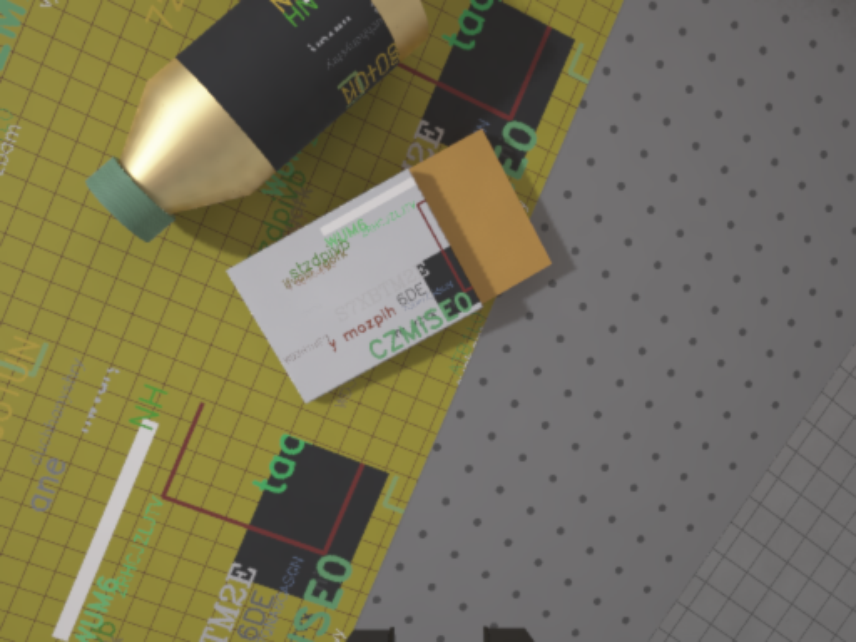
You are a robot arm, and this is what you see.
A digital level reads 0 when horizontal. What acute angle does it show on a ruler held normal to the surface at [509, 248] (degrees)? 90
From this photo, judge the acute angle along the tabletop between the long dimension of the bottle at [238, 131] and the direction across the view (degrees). 42
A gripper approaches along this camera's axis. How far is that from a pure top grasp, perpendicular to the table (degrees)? 10
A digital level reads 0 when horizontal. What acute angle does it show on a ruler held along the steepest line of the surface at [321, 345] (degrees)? 8
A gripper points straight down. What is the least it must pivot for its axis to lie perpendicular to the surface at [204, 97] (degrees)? 8
